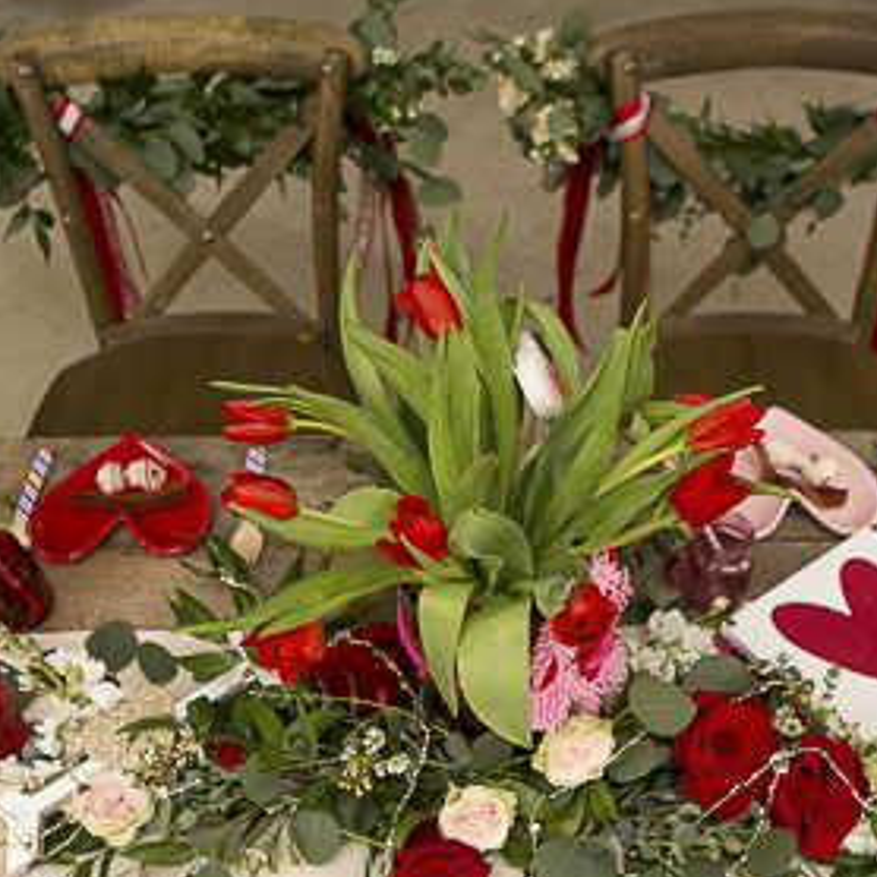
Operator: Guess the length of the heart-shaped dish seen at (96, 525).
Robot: About 15.4 centimeters.
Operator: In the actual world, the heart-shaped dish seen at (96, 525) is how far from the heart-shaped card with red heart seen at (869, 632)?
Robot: About 66.2 centimeters.
